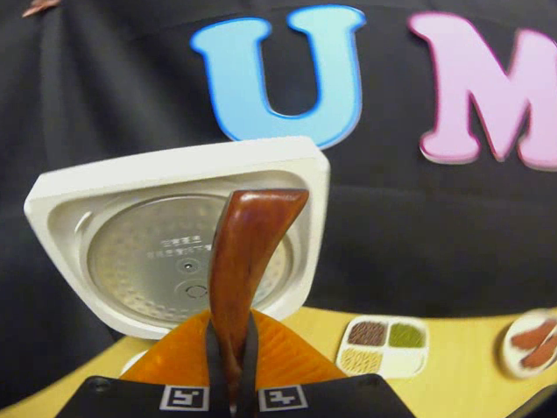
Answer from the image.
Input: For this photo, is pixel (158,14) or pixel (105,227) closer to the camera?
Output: pixel (105,227)
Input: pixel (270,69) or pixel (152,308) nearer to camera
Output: pixel (152,308)
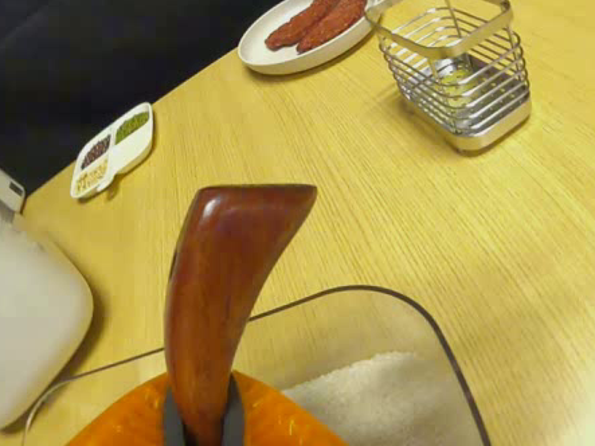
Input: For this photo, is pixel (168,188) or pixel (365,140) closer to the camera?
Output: pixel (365,140)
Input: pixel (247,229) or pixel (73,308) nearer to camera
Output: pixel (247,229)
